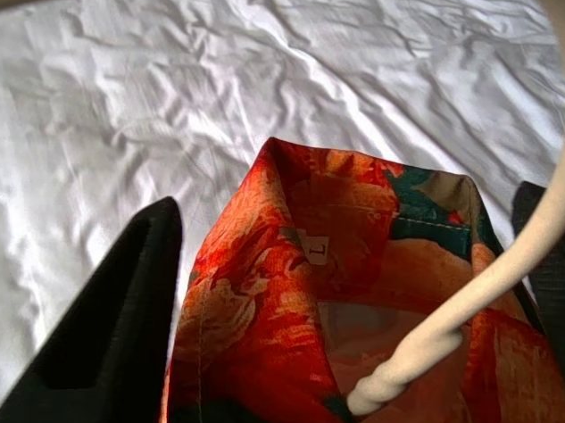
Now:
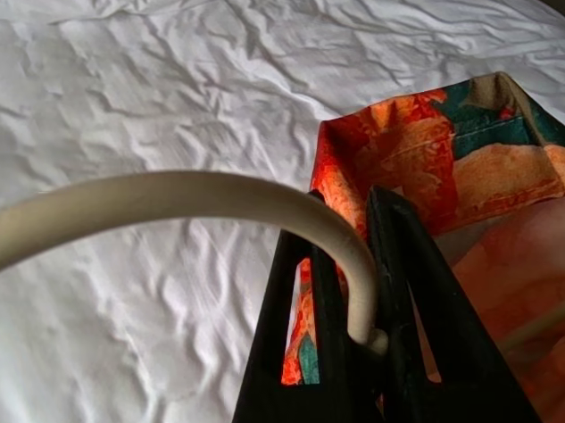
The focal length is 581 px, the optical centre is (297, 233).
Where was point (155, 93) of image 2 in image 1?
[136, 24]
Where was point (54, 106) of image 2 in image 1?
[20, 23]
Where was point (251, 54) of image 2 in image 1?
[252, 0]
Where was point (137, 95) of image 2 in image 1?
[115, 24]
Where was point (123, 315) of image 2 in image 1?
[34, 260]
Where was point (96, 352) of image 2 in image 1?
out of view
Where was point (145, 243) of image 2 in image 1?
[80, 182]
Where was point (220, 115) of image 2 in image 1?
[203, 59]
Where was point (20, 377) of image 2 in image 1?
out of view
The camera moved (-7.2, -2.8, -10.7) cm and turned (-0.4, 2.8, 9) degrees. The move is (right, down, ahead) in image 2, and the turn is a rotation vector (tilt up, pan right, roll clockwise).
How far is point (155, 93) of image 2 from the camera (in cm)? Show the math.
Same point in image 1: (136, 24)
Lens distortion: small
Corrected for the turn = (136, 24) rotated by (0.4, -2.8, -9) degrees = (73, 47)
Shift in x = 73 − 155 = -82 px
Pixels from centre = 73 − 297 = -224 px
Depth = (focal length × move right − pixels from centre × move ahead) / shift = (581 × (-7.2) − (-224) × (-10.7)) / (-82) = (-4183.2 − 2396.8) / (-82) = -6580 / (-82) = 80.2 cm
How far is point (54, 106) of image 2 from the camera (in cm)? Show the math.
Same point in image 1: (20, 23)
Lens distortion: small
Corrected for the turn = (20, 23) rotated by (0.4, -2.8, -9) degrees = (-47, 62)
Shift in x = -47 − 54 = -101 px
Pixels from centre = -47 − 297 = -344 px
Depth = (focal length × move right − pixels from centre × move ahead) / shift = (581 × (-7.2) − (-344) × (-10.7)) / (-101) = (-4183.2 − 3680.8) / (-101) = -7864 / (-101) = 77.9 cm
